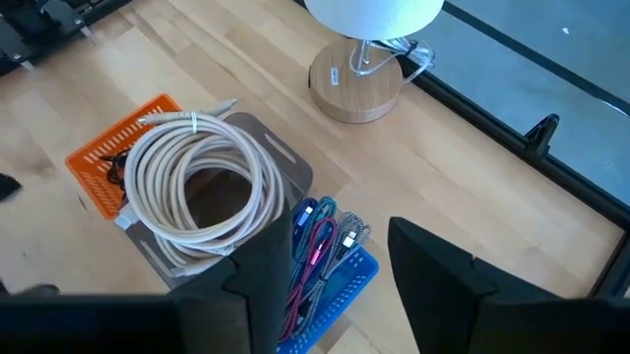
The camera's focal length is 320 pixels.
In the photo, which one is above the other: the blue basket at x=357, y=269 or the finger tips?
The finger tips appear above the blue basket at x=357, y=269 in the photo.
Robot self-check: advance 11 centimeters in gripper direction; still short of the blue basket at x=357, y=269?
Yes
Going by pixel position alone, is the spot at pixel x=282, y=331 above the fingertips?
No.
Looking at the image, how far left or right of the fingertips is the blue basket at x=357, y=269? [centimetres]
I'd say 4.1 centimeters to the right.
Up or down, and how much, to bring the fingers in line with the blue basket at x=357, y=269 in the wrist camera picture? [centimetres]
18.0 centimeters down relative to the gripper axis.
